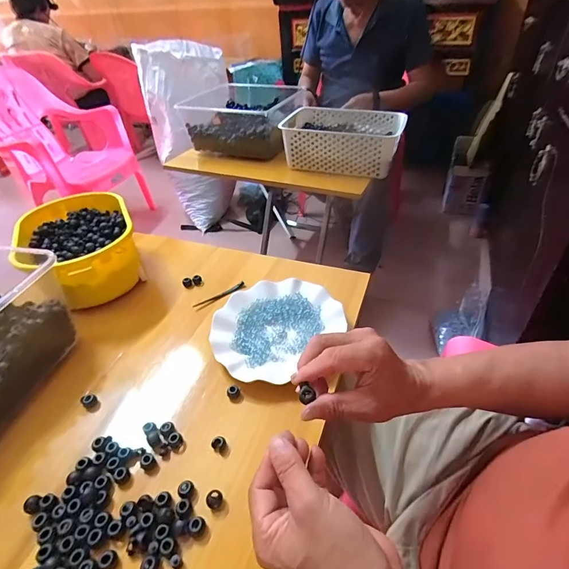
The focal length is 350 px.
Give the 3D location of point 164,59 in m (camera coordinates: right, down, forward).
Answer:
(-0.468, -0.893, 1.414)

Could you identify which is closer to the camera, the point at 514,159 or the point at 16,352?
the point at 16,352

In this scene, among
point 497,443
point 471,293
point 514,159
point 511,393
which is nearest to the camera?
point 511,393

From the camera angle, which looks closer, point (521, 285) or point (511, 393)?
point (511, 393)

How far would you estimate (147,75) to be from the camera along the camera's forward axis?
4.800 ft

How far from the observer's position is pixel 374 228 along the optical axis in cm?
153.5

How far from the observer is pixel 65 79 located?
85.93 inches

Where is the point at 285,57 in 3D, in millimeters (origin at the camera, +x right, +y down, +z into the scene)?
(13, -1159, 1788)

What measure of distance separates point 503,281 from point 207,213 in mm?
1284

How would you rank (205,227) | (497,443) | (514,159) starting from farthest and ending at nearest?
(205,227) > (514,159) > (497,443)

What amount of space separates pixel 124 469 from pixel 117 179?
1.502m

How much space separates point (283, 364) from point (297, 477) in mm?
204

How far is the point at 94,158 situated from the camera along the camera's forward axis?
5.717 ft

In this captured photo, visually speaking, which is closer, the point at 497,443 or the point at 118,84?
the point at 497,443

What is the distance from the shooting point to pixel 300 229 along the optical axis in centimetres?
159.0

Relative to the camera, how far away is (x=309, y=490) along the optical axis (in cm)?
25.8

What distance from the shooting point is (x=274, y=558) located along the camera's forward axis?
0.253m

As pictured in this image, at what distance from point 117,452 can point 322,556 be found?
0.837 ft

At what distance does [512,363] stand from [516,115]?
128.3 centimetres

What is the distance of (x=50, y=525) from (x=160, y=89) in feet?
5.199

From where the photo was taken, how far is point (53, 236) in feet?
2.043

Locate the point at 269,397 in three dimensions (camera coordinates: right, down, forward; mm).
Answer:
(-17, 135, 431)

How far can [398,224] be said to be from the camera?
156.2cm
